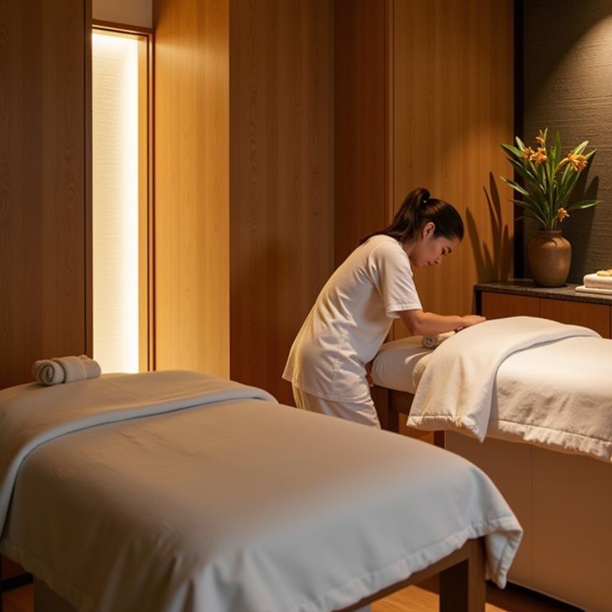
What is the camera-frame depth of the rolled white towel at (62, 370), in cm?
241.8
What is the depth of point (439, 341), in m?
3.164
